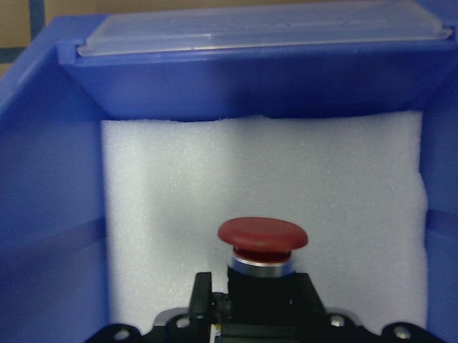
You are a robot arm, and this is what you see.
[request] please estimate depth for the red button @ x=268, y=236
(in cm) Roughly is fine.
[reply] about 13 centimetres
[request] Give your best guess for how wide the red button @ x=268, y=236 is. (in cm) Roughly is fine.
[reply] about 2 centimetres
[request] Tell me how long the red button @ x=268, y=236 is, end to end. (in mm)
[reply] about 34 millimetres
